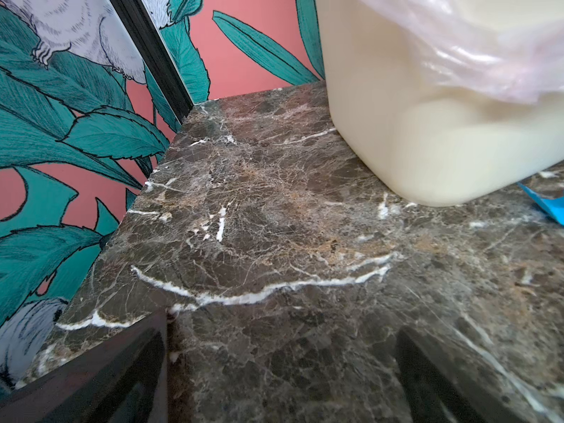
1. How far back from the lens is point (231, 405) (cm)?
It's roughly 14.6cm from the lens.
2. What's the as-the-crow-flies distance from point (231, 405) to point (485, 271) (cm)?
About 17.9cm, straight-line.
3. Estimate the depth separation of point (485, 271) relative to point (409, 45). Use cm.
Roughly 5.1cm farther from the camera.
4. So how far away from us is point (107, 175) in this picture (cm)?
Maybe 31.9cm.
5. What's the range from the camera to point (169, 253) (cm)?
About 22.7cm from the camera.
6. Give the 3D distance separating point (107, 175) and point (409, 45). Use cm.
About 36.6cm.
